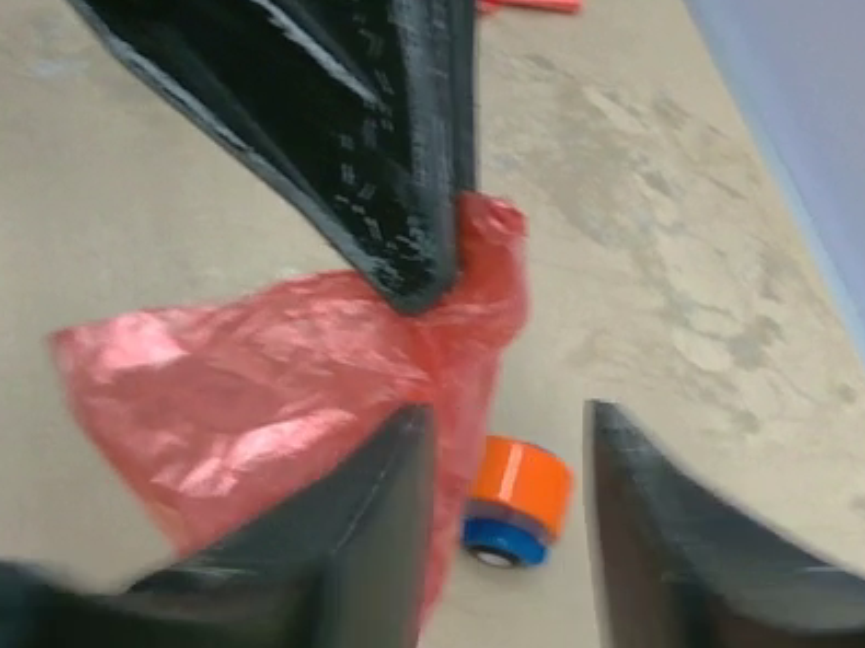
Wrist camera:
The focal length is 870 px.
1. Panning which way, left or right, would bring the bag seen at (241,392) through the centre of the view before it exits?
Left.
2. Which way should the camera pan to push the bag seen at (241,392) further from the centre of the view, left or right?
Right.
